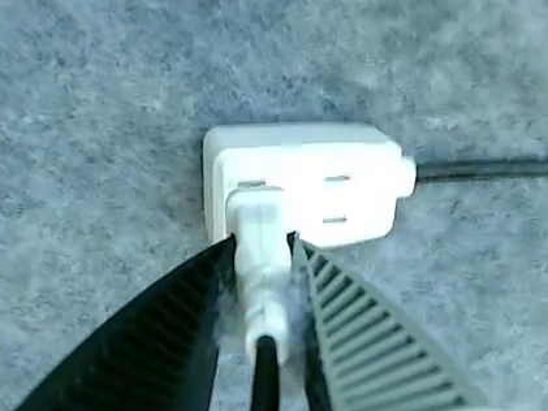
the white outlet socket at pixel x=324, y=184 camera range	5.7 in
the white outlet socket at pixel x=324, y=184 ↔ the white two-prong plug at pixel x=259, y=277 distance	1.4 in
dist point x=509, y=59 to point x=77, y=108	4.6 in
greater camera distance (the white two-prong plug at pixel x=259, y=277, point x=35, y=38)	point x=35, y=38
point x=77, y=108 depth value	5.9 in
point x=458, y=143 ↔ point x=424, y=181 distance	0.6 in
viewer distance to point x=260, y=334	4.4 in
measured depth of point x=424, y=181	6.8 in
